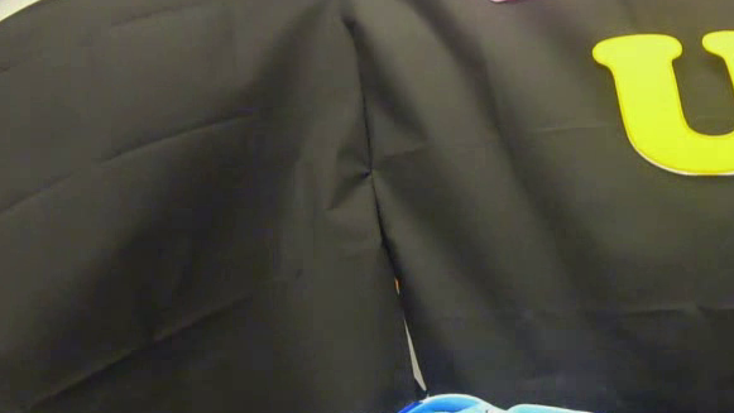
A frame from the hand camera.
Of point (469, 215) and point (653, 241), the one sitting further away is point (469, 215).
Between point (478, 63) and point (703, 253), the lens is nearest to point (703, 253).
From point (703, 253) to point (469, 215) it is 42.9 cm.
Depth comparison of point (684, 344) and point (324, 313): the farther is point (324, 313).
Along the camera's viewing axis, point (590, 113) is 60.5 cm out.
